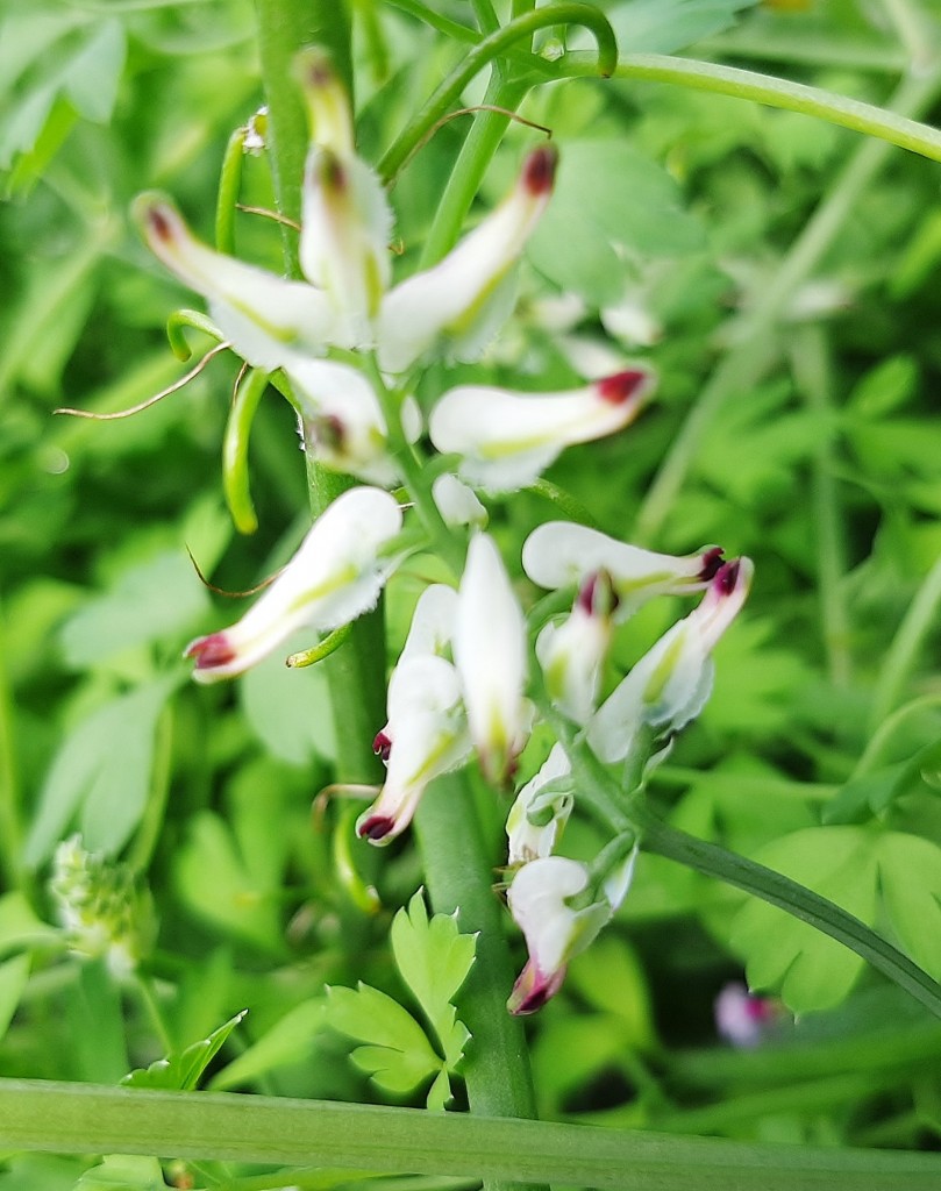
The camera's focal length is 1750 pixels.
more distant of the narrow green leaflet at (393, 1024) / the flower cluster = the narrow green leaflet
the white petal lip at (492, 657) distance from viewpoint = 7.5 cm
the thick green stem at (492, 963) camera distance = 10.3 cm
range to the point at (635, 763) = 8.4 cm
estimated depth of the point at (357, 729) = 11.5 cm
